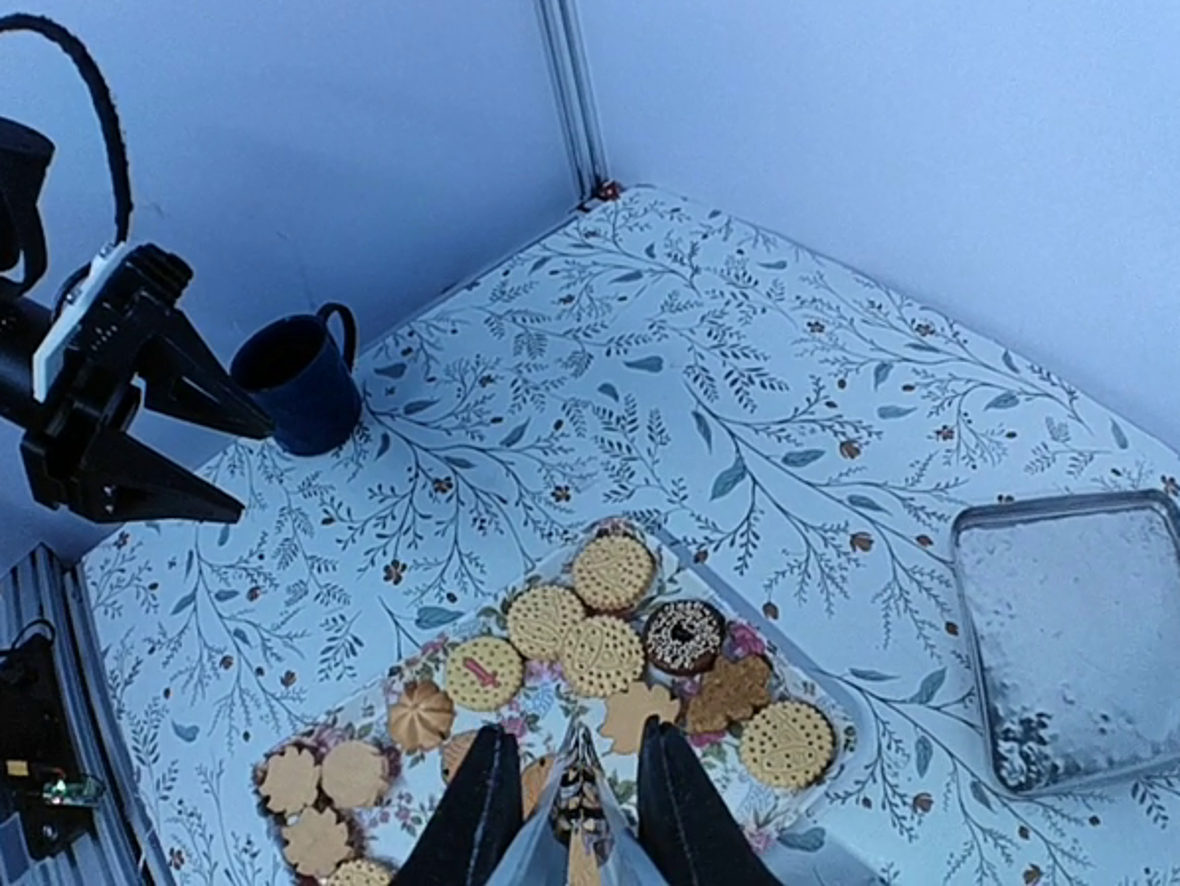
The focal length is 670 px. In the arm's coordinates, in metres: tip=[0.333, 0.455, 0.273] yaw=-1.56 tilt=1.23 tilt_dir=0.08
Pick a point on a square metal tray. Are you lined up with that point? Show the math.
Square metal tray: at (1080, 588)
Spot straight below the gripper: (682, 875)
Gap right in the picture ≈ 0.263 m
Gap up in the picture ≈ 0.114 m
Picture right, in the arm's axes = (cos(yaw), sin(yaw)) = (cos(-1.56), sin(-1.56)) = (0.011, -1.000)
Picture up, in the arm's axes = (-sin(yaw), cos(yaw)) = (1.000, 0.011)
Move = gap right × picture right + gap up × picture up = 0.263 × (0.011, -1.000) + 0.114 × (1.000, 0.011) = (0.117, -0.262) m
Target = tip + move = (0.333, 0.455) + (0.117, -0.262) = (0.450, 0.193) m
Distance to move = √(0.117² + (-0.262)²) = 0.287 m
Lined up (within 0.02 m)? 0.287 ≥ 0.02, so no
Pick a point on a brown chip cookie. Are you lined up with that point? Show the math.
Brown chip cookie: at (734, 689)
Spot straight below the gripper: (682, 875)
Gap right in the picture ≈ 0.036 m
Gap up in the picture ≈ 0.096 m
Picture right, in the arm's axes = (cos(yaw), sin(yaw)) = (cos(-1.56), sin(-1.56)) = (0.011, -1.000)
Picture up, in the arm's axes = (-sin(yaw), cos(yaw)) = (1.000, 0.011)
Move = gap right × picture right + gap up × picture up = 0.036 × (0.011, -1.000) + 0.096 × (1.000, 0.011) = (0.096, -0.035) m
Target = tip + move = (0.333, 0.455) + (0.096, -0.035) = (0.429, 0.420) m
Distance to move = √(0.096² + (-0.035)²) = 0.102 m
Lined up (within 0.02 m)? 0.102 ≥ 0.02, so no
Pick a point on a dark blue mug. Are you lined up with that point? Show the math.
Dark blue mug: at (317, 370)
Spot straight below the gripper: (682, 875)
Gap right in the picture ≈ -0.229 m
Gap up in the picture ≈ 0.332 m
Picture right, in the arm's axes = (cos(yaw), sin(yaw)) = (cos(-1.56), sin(-1.56)) = (0.011, -1.000)
Picture up, in the arm's axes = (-sin(yaw), cos(yaw)) = (1.000, 0.011)
Move = gap right × picture right + gap up × picture up = -0.229 × (0.011, -1.000) + 0.332 × (1.000, 0.011) = (0.329, 0.233) m
Target = tip + move = (0.333, 0.455) + (0.329, 0.233) = (0.662, 0.688) m
Distance to move = √(0.329² + 0.233²) = 0.403 m
Lined up (within 0.02 m)? 0.403 ≥ 0.02, so no
